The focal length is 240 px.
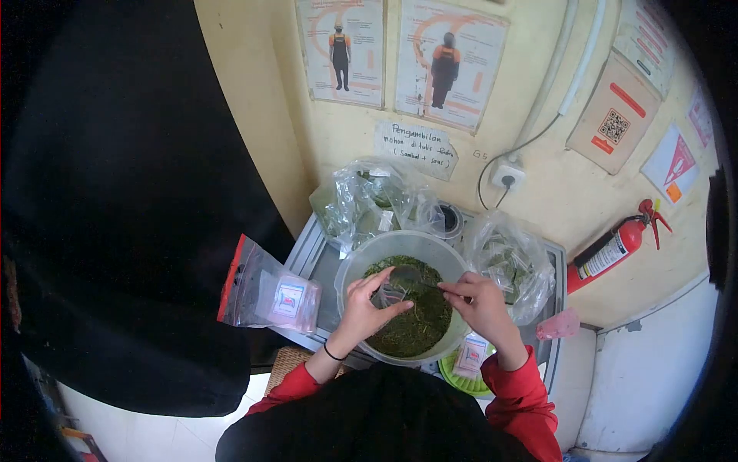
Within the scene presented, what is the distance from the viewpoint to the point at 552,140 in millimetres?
406

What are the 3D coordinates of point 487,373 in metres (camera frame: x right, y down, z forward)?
(0.207, 0.241, 0.305)

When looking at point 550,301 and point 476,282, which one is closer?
point 476,282

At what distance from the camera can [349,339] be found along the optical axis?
1.031ft

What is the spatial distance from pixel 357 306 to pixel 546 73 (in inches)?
22.19

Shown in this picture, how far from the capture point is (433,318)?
463 mm

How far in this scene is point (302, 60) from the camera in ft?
1.598

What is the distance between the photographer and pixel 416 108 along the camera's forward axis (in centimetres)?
52.0

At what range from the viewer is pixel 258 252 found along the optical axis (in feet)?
1.664

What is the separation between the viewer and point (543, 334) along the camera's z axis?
46.7cm

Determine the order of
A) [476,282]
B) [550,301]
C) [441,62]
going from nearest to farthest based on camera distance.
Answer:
[476,282] < [441,62] < [550,301]

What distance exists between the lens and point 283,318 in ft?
1.635

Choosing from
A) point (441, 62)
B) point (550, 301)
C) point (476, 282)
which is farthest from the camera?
point (550, 301)

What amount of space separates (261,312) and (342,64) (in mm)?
615

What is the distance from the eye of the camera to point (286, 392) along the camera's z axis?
304 millimetres

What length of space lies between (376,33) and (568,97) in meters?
0.435

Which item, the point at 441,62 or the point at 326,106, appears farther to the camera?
the point at 326,106

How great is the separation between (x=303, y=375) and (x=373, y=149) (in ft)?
2.006

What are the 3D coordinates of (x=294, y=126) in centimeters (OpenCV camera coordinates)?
(-22.8, -33.9, 71.2)

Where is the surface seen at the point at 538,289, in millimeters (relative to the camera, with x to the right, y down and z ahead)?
(403, 139, 426)

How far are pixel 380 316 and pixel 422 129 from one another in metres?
0.474

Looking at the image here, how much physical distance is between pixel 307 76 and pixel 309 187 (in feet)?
1.531
